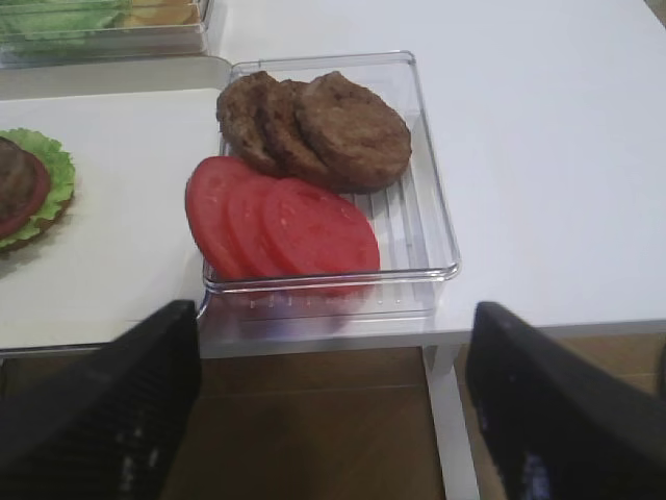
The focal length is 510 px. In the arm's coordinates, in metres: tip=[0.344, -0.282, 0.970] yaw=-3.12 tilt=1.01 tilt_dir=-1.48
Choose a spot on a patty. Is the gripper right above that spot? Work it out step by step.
Patty: at (361, 140)
Going straight down, the gripper lands at: (368, 476)
Offset right in the image ≈ 0.006 m
Offset up in the image ≈ 0.186 m
Image right, in the arm's axes = (cos(yaw), sin(yaw)) = (cos(-3.12), sin(-3.12)) = (-1.000, -0.022)
Image up, in the arm's axes = (-sin(yaw), cos(yaw)) = (0.022, -1.000)
Move = offset right × image right + offset up × image up = 0.006 × (-1.000, -0.022) + 0.186 × (0.022, -1.000) = (-0.002, -0.186) m
New position = tip + move = (0.344, -0.282) + (-0.002, -0.186) = (0.342, -0.468) m
Length of the move = √((-0.002)² + (-0.186)²) = 0.186 m
Lined up (within 0.02 m)? 0.186 ≥ 0.02, so no
